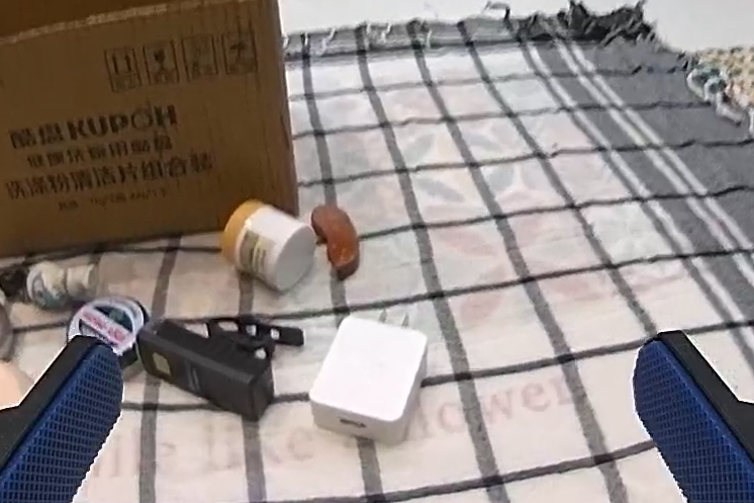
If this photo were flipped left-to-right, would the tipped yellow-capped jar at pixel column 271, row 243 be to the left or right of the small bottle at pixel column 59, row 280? Left.
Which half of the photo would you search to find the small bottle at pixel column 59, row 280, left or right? Left.
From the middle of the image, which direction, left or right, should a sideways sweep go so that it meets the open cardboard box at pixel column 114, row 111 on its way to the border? Left.
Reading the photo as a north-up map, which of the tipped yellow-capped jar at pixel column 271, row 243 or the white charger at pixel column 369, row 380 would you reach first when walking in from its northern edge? The tipped yellow-capped jar.
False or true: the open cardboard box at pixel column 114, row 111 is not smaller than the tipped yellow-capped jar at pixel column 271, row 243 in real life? True.
